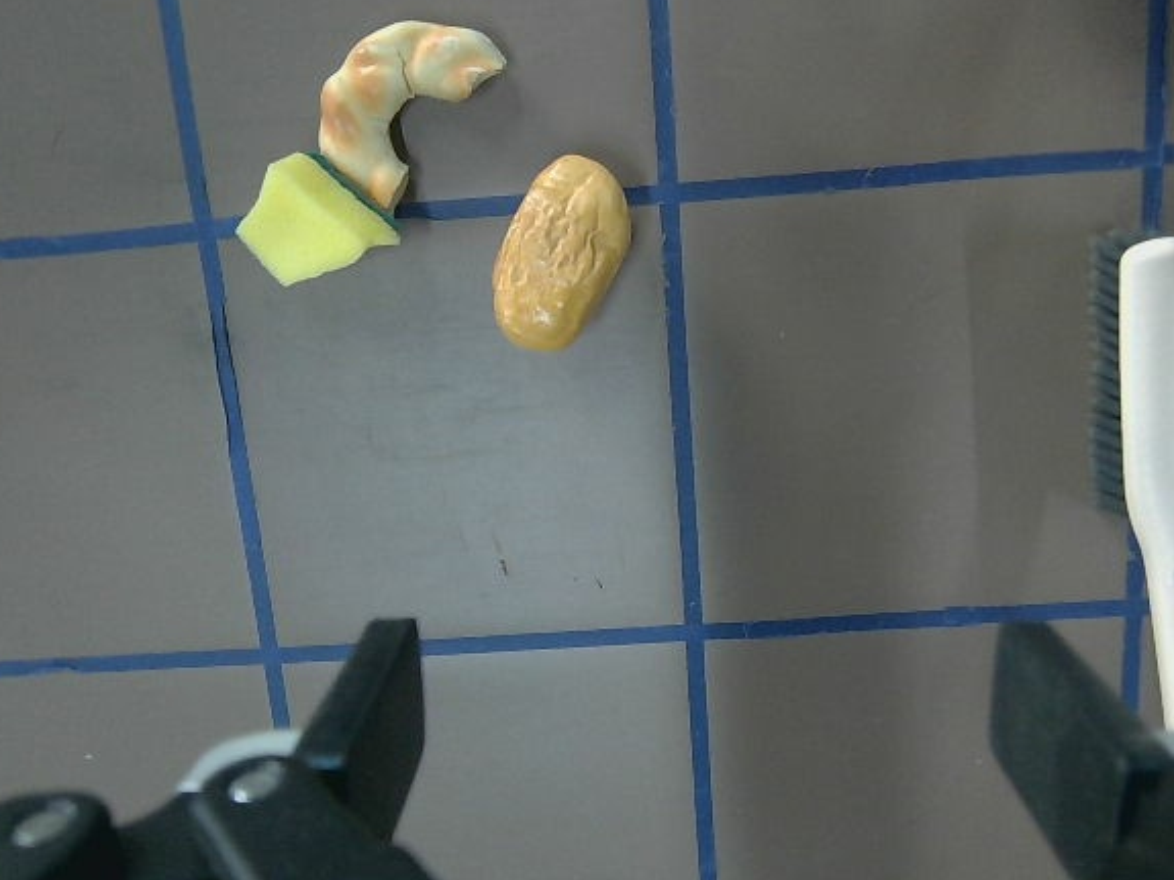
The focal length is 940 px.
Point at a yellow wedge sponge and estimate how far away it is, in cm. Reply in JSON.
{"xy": [307, 229], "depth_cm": 43.8}
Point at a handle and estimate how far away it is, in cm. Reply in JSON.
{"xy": [1164, 270], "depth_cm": 42.3}
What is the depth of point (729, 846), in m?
0.519
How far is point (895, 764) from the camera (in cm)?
51.1
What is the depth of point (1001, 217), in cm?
47.3
